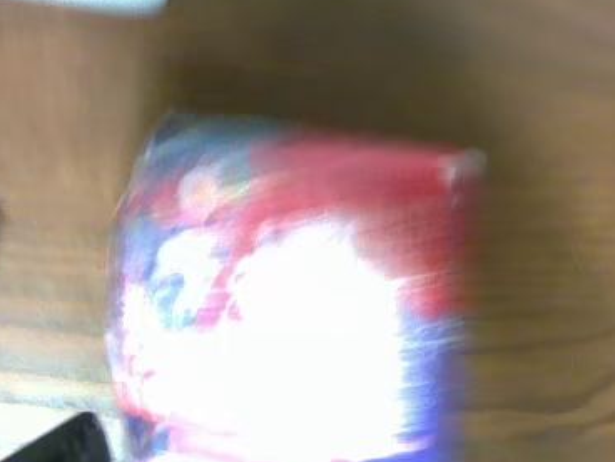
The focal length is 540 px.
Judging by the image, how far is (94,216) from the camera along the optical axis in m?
0.222

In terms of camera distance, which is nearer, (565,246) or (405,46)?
(405,46)

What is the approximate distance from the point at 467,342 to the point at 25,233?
0.203m

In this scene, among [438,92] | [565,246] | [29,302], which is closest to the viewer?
[29,302]

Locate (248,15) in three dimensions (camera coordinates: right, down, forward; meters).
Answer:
(-0.025, -0.092, 0.238)

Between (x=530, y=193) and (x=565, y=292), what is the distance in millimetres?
59

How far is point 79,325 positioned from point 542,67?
25.5 cm

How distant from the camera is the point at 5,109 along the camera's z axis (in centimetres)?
21.4

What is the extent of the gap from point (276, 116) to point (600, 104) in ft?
0.605

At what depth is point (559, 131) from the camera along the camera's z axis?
0.283 m

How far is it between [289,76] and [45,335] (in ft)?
0.479

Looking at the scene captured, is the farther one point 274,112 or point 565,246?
point 565,246

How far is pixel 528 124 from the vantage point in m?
0.278

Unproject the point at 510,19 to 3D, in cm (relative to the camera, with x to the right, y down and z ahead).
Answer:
(10.5, -10.9, 27.4)

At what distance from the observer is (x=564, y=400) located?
0.937 feet

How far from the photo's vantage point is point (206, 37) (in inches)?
9.20

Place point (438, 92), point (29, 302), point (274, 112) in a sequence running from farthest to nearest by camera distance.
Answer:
point (438, 92)
point (274, 112)
point (29, 302)

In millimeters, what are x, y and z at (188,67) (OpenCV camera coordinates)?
(-49, -67, 231)

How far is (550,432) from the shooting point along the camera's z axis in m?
0.283

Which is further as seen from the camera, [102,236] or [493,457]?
[493,457]

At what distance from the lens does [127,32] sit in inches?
8.86

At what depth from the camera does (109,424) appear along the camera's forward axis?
22.4cm

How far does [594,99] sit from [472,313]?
139 millimetres
